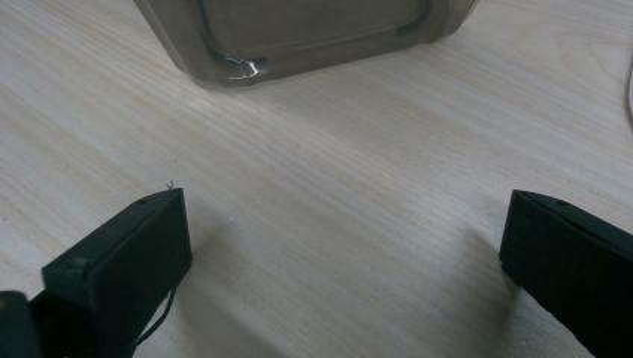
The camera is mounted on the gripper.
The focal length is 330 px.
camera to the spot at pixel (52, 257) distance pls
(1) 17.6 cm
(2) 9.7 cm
(2)
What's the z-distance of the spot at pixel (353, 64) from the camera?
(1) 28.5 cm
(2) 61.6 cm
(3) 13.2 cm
(3)
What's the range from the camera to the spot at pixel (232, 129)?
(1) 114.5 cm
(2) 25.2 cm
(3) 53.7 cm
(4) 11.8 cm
(4)
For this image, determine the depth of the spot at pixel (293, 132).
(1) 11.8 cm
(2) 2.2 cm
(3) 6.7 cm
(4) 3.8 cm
(1)
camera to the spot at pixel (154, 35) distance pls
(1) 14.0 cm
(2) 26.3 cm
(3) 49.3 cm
(1)
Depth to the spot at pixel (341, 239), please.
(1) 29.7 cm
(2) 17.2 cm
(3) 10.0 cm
(3)
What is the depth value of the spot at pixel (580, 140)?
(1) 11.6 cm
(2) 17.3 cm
(1)
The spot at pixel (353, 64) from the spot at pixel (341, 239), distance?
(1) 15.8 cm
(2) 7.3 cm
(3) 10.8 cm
(2)
